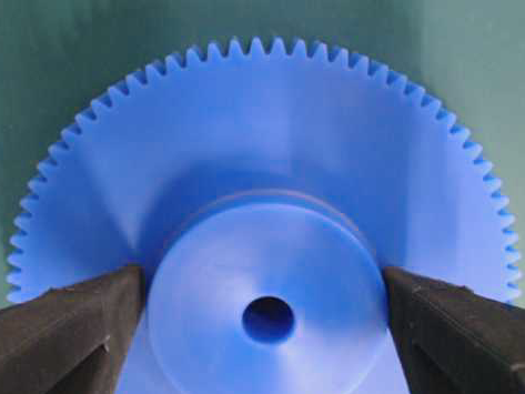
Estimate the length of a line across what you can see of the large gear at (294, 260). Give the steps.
Actual size ≈ 12.1 cm
Edge pixels: (11, 264), (517, 257)
Apparent size = √((517 − 11)² + (264 − 257)²) = 506 px
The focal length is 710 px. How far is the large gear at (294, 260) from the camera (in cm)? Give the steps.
Depth = focal length × actual size / apparent size = 710 × 12.1 / 506 = 17.0 cm
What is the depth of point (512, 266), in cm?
17.3
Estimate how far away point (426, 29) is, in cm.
16.7
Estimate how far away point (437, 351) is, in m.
0.124
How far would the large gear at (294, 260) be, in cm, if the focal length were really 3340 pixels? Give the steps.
Depth = focal length × actual size / apparent size = 3340 × 12.1 / 506 = 79.9 cm
